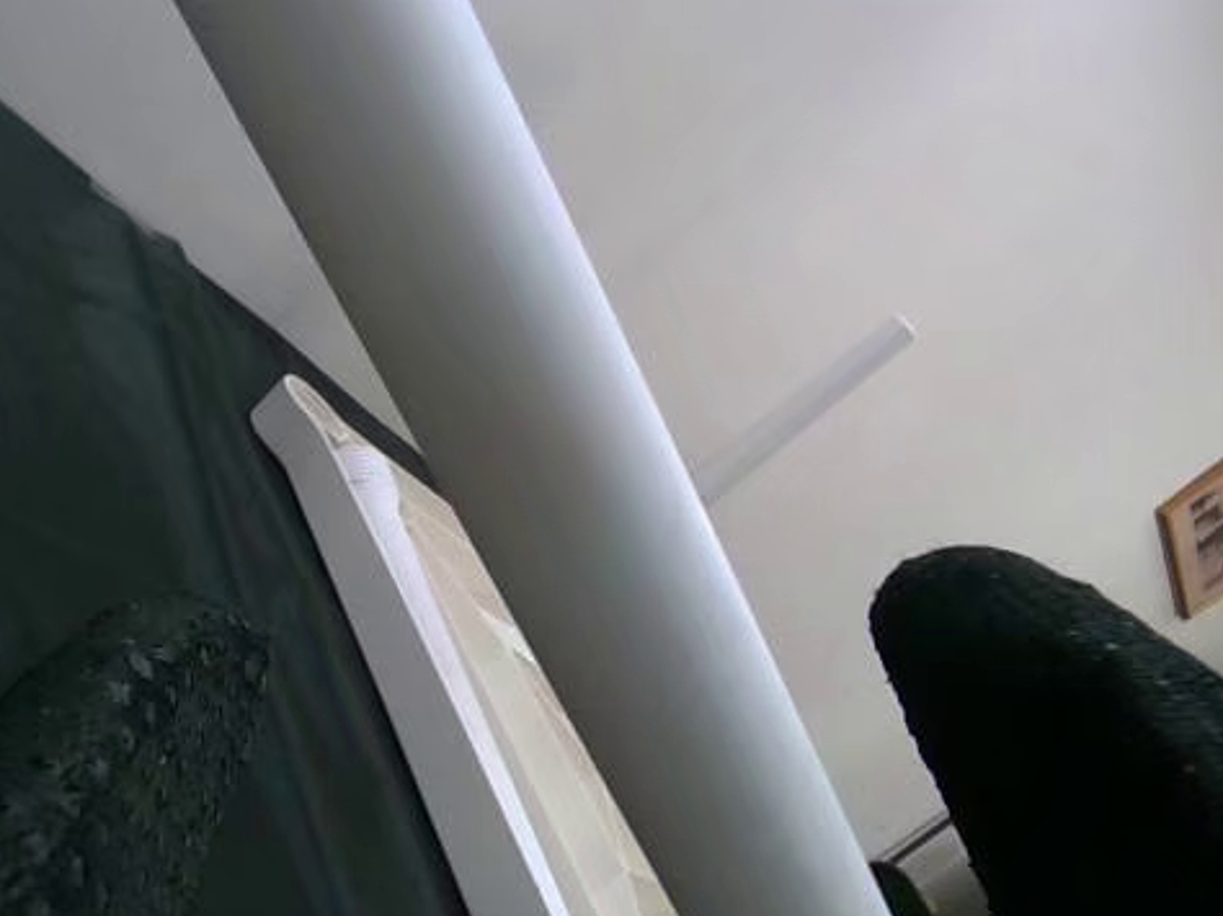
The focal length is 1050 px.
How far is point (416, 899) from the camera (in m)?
0.393
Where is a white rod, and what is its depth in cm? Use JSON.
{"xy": [334, 27], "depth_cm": 9.7}
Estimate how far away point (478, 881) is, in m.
0.419
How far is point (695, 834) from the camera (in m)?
0.127
